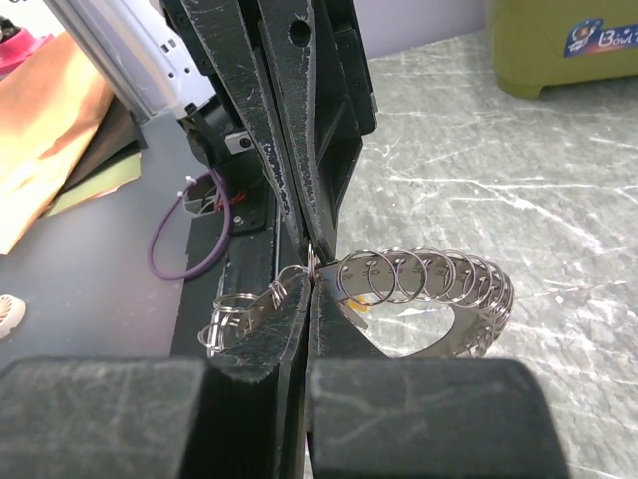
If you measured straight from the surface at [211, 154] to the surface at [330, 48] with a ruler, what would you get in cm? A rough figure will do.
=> ~35cm
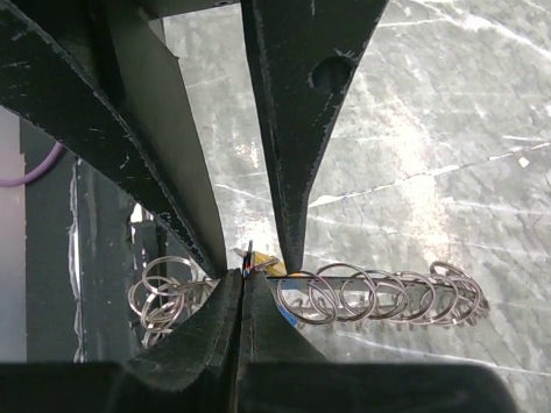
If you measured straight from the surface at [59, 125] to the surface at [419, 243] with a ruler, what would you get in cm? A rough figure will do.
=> ~28cm
